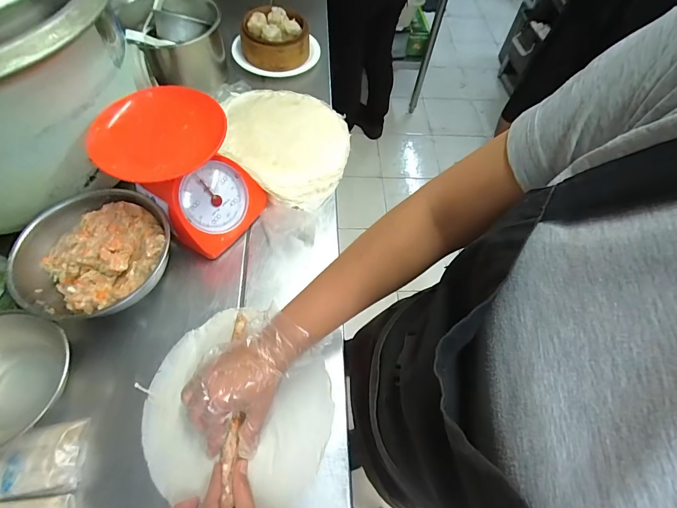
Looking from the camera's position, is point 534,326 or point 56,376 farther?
point 56,376

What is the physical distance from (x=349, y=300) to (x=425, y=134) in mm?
1812

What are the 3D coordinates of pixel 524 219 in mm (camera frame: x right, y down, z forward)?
(117, -22, 219)

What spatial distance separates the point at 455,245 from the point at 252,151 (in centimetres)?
38.3

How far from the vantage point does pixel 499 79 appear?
2304mm

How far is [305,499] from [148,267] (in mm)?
342

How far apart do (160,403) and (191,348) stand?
0.07 m

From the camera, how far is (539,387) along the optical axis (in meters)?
0.18

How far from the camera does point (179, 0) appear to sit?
2.296 feet

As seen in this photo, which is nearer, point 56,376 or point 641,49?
point 641,49

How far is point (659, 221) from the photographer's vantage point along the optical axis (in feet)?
0.53

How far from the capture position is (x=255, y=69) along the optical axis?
0.75 metres

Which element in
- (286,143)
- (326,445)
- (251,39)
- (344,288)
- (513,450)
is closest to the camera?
(513,450)

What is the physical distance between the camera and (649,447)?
146mm

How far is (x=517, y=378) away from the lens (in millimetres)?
197

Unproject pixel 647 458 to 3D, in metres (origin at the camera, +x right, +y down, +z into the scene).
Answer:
(0.128, 0.085, 0.146)

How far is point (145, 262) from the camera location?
0.46 metres

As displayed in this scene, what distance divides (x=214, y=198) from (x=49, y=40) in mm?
242

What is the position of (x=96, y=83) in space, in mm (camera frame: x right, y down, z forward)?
(-313, -221, 453)

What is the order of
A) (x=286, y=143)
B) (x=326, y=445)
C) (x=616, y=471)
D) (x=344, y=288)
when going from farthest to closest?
(x=286, y=143)
(x=326, y=445)
(x=344, y=288)
(x=616, y=471)

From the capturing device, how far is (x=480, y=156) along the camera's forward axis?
0.30 m

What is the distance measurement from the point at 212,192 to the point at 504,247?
0.43 metres

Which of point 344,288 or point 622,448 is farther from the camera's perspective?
point 344,288
